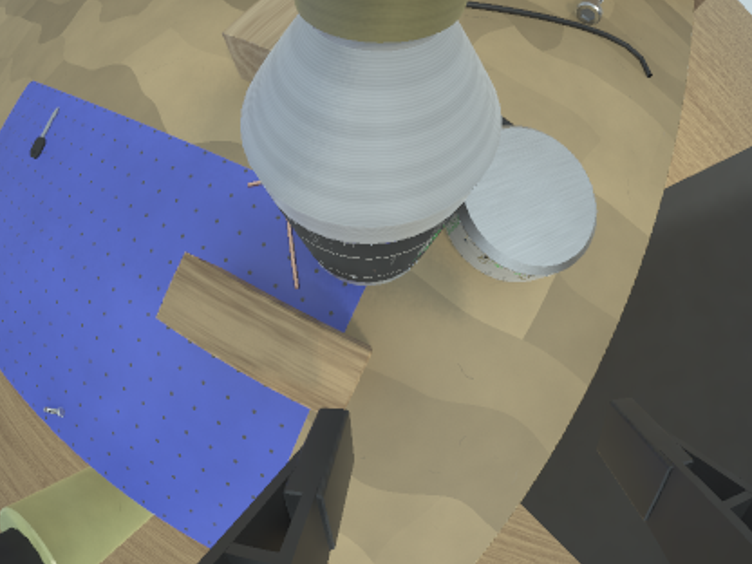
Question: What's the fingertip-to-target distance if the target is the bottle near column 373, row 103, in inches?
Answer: ~3.6 in

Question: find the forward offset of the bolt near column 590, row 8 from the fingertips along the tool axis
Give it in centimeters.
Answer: ~18.5 cm

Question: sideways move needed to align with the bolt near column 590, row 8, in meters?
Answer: right: 0.133 m

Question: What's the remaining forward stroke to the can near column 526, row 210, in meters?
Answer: ~0.087 m

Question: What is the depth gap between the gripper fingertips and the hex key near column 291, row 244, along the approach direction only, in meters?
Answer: ~0.097 m

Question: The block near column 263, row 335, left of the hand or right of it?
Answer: left

